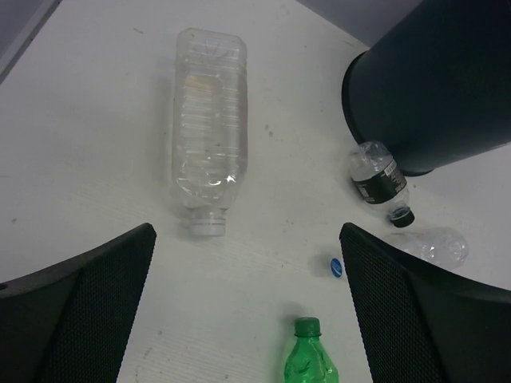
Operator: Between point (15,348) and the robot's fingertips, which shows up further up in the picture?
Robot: The robot's fingertips.
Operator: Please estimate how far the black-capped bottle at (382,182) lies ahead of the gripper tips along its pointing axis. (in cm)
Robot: Approximately 20.8 cm.
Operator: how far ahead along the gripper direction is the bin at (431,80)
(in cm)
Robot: Approximately 25.1 cm.
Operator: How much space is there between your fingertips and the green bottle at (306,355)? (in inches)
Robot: Approximately 10.7 in.
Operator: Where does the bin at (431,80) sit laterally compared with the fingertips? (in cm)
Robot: 20.6 cm to the right.
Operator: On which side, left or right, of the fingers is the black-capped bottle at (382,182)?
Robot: Right.
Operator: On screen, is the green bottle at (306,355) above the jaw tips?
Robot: No.
